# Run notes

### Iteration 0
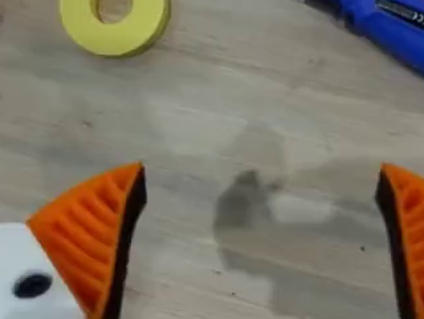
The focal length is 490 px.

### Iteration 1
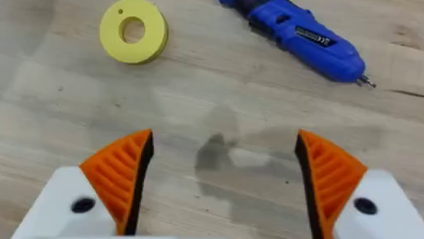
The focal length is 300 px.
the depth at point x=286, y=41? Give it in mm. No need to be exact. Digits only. 368
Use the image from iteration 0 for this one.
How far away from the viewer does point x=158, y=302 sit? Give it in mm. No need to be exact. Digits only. 416
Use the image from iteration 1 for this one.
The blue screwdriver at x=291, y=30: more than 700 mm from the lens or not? Nope.
